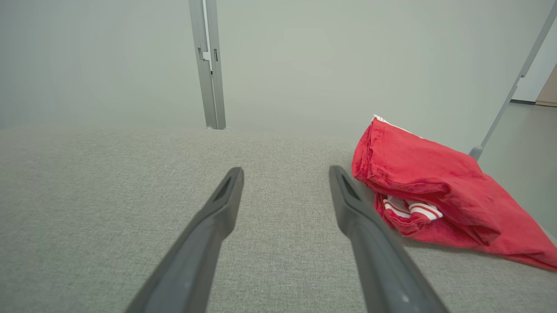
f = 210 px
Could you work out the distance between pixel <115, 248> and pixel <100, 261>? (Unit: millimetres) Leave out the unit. 15
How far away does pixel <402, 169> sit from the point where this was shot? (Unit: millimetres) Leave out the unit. 248
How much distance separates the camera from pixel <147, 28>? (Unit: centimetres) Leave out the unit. 64.2
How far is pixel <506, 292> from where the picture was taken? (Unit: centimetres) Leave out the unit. 19.4
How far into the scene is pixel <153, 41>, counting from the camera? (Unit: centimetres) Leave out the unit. 66.0
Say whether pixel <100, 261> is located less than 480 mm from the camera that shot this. yes
